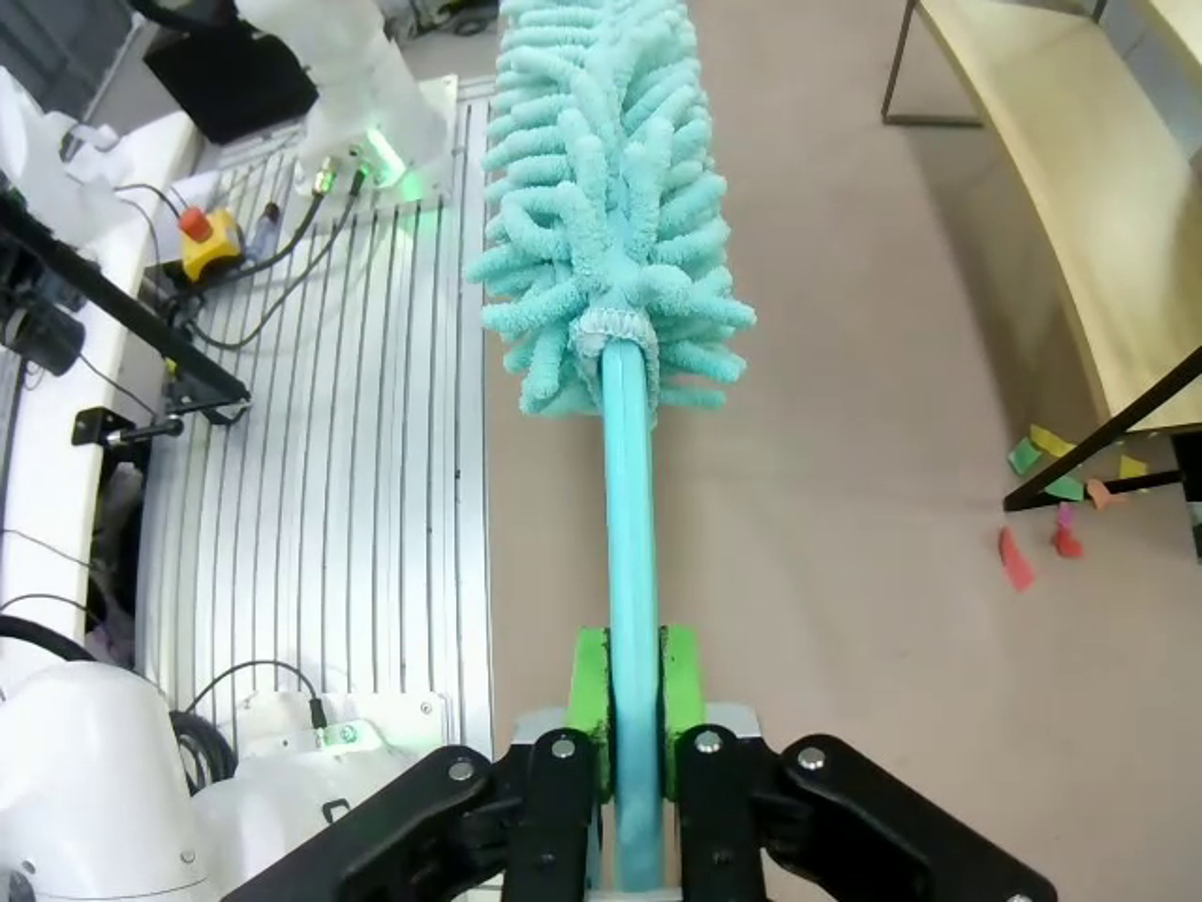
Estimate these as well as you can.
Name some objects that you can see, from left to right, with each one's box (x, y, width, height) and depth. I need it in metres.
- black box: [145, 21, 172, 124]; 1.726 m
- wooden shelf: [920, 0, 282, 428]; 0.344 m
- red paper scrap: [999, 528, 36, 64]; 0.438 m
- green paper scrap: [1007, 438, 35, 37]; 0.461 m
- yellow paper scrap: [1029, 425, 47, 34]; 0.463 m
- green paper scrap: [1044, 475, 42, 27]; 0.445 m
- red paper scrap: [1054, 526, 30, 32]; 0.433 m

